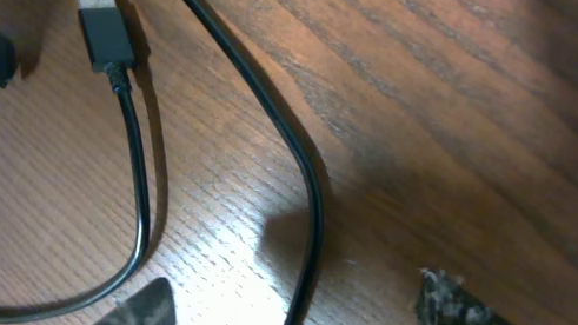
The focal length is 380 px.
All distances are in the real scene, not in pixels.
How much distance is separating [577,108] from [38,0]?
0.19 metres

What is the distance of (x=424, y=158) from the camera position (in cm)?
11.5

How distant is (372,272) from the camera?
0.385 feet

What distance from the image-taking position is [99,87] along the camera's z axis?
14.3cm

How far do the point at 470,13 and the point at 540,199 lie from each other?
0.06 meters

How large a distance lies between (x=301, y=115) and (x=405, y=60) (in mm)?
36

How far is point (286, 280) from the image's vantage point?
124mm

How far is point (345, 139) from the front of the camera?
12.1cm

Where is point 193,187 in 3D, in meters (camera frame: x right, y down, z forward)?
(-0.033, 0.009, 0.133)

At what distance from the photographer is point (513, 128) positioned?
110 mm

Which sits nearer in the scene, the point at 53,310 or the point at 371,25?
the point at 371,25

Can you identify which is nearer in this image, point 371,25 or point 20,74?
point 371,25

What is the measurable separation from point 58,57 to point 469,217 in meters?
0.16

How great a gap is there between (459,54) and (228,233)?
0.301 feet

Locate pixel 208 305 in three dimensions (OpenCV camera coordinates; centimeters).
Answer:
(-2.8, 5.0, 13.0)

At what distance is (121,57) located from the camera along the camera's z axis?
5.13 inches

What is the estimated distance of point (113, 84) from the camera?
130 mm

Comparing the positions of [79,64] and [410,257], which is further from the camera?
[79,64]

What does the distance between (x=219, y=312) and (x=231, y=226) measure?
0.03 meters

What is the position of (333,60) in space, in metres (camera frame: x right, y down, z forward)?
(0.014, -0.032, 0.123)

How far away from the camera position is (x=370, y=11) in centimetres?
12.1
